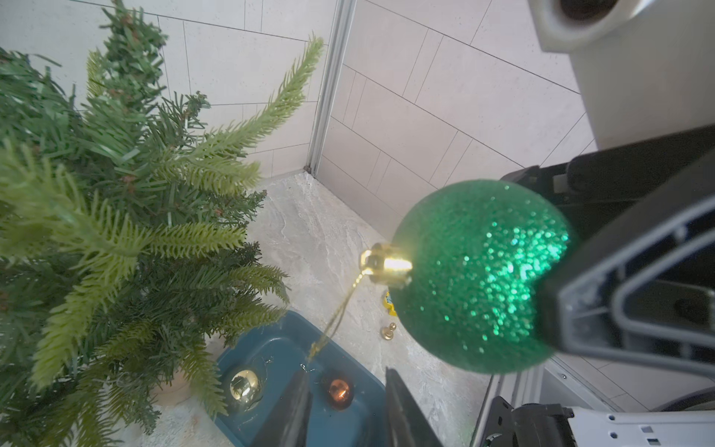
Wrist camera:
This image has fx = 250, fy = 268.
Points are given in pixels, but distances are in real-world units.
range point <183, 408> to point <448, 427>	40.4 cm
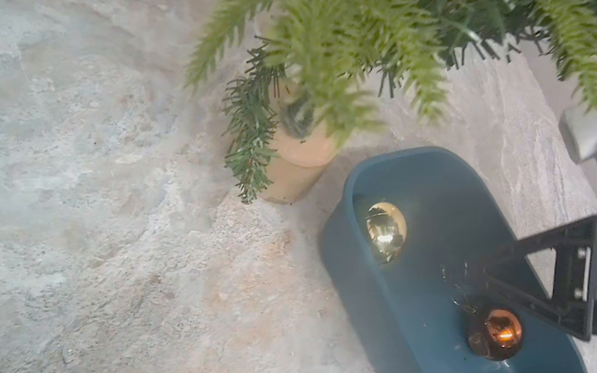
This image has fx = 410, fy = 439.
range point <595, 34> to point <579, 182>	53.6 cm
